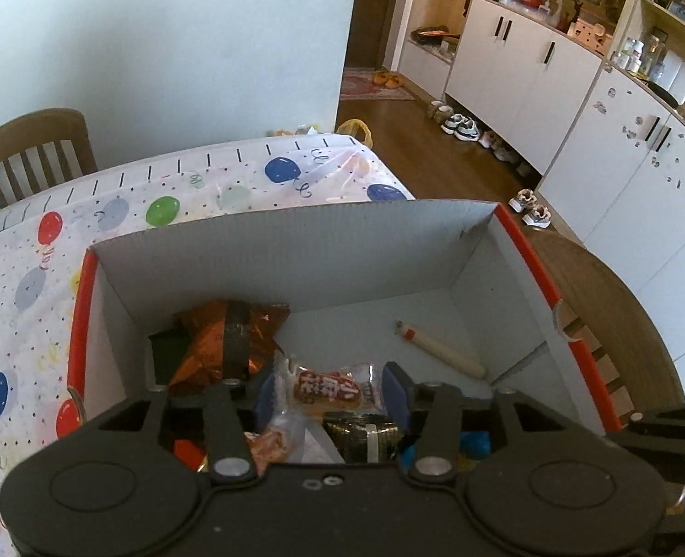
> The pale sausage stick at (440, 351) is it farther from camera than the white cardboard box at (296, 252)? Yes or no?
Yes.
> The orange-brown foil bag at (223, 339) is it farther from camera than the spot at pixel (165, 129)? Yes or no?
No.
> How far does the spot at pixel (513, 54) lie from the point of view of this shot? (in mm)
1435 millimeters.
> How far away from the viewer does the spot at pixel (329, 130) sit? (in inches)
46.4 inches.
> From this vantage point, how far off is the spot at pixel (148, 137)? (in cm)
89.0 centimeters.
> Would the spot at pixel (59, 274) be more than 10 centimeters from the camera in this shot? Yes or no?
Yes.
